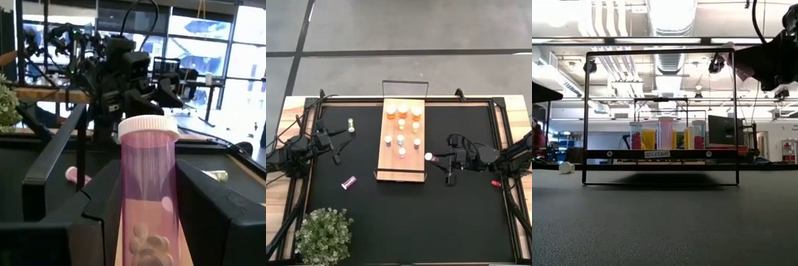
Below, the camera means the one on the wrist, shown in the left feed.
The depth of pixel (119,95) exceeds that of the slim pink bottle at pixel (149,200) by 37.7 centimetres.
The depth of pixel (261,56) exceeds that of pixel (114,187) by 397.2 centimetres.
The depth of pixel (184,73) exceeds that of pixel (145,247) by 369.8 centimetres.
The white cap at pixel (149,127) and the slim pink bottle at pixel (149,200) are 2.8 centimetres apart.
